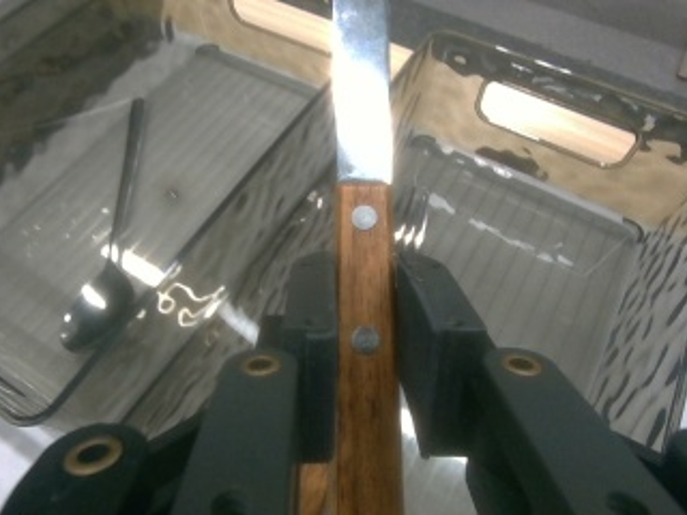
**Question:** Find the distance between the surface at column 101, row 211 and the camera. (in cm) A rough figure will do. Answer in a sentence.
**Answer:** Relative to the camera, the surface at column 101, row 211 sits at a depth of 28 cm.

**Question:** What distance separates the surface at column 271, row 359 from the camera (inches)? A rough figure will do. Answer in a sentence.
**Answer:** The distance from the camera to the surface at column 271, row 359 is 3 in.

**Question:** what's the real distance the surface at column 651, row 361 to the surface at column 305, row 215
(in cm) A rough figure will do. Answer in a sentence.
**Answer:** The 3D distance between the surface at column 651, row 361 and the surface at column 305, row 215 comes to 15 cm.

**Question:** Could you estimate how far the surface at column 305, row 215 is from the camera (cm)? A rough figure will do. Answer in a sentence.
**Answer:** The surface at column 305, row 215 lies at roughly 20 cm from the camera.

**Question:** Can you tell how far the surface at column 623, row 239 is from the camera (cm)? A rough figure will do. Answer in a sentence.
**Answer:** The range from the camera to the surface at column 623, row 239 is 28 cm.

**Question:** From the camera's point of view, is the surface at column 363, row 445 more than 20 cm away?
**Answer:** no

